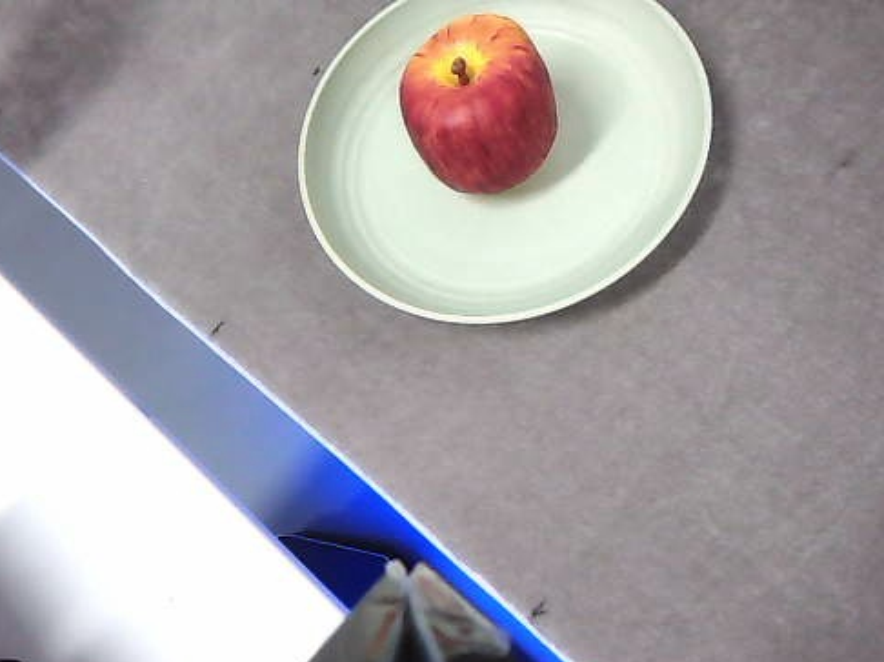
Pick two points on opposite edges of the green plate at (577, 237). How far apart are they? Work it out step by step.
Actual size ≈ 20.2 cm
Edges: (299, 161), (706, 161)
Apparent size = 706 - 299 = 407 px
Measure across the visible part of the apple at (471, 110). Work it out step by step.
Actual size ≈ 6.8 cm
Edges: (413, 144), (547, 67)
Apparent size = √((547 - 413)² + (144 - 67)²) = 155 px
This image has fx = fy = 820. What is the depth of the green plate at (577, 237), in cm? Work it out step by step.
Distance = focal length × actual size / apparent size = 820 × 20.2 / 407 = 40.7 cm
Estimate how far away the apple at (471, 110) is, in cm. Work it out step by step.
Distance = focal length × actual size / apparent size = 820 × 6.8 / 155 = 36.0 cm
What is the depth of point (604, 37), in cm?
41.8
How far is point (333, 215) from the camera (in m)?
0.432
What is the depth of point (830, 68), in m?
0.397
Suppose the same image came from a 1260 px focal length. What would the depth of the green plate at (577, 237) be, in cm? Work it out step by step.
Distance = focal length × actual size / apparent size = 1260 × 20.2 / 407 = 62.5 cm
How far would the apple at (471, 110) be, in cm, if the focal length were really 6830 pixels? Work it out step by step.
Distance = focal length × actual size / apparent size = 6830 × 6.8 / 155 = 299.6 cm
